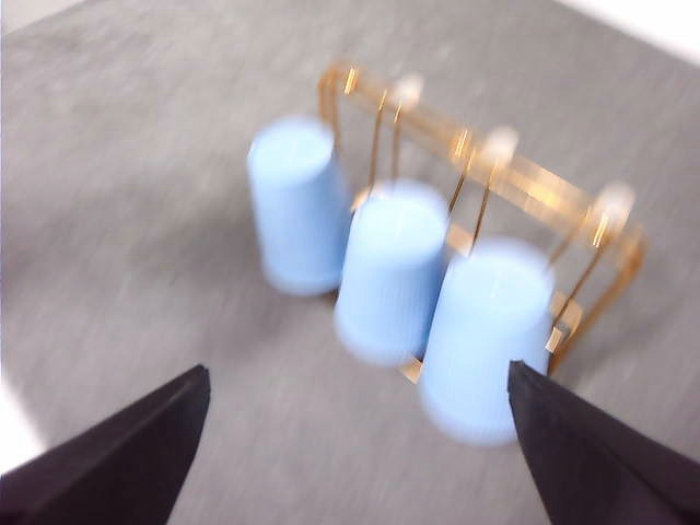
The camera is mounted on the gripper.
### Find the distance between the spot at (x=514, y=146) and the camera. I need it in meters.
0.521

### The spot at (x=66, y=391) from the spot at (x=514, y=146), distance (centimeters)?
47.2

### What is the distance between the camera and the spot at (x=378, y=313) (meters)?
0.302

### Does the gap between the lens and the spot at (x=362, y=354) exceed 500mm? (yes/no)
No

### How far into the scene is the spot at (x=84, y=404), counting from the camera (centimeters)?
38.5

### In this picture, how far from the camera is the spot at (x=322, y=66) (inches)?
23.8

